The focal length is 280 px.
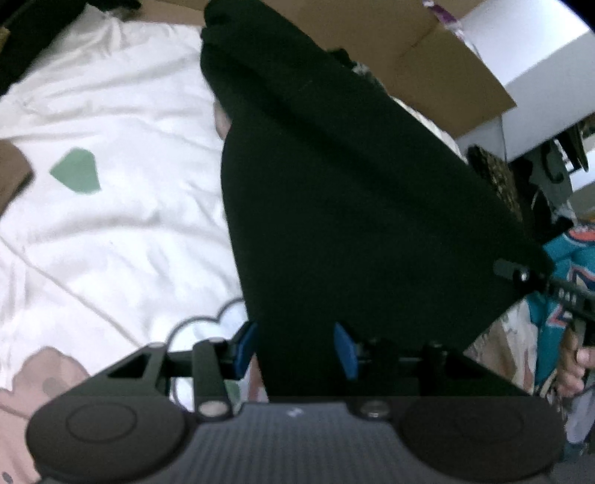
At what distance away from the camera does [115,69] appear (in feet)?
0.638

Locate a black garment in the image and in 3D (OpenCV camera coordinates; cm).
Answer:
(353, 194), at (4.5, -4.7, 20.5)

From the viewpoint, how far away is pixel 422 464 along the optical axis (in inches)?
1.31

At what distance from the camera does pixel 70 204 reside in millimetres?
147

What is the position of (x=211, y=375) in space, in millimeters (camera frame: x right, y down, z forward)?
(-25, 36, 75)

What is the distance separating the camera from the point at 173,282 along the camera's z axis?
17.2cm

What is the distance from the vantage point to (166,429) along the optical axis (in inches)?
1.71

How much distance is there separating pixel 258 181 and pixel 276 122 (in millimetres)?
57

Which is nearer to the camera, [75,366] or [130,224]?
[75,366]

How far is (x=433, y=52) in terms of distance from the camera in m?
0.333

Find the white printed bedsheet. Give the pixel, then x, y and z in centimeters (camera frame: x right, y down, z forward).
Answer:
(112, 223), at (-12.9, -2.2, 16.1)

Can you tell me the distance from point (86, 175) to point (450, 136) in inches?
25.35

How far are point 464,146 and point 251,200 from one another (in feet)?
1.889

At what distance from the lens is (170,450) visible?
3.7 cm

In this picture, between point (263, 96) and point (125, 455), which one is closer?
point (125, 455)

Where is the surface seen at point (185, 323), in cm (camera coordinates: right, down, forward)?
(-7.2, 4.4, 16.7)

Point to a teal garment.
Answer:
[569, 268]

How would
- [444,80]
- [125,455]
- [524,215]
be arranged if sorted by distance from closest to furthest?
[125,455]
[444,80]
[524,215]

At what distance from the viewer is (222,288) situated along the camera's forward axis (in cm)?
18.9

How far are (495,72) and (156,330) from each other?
731mm
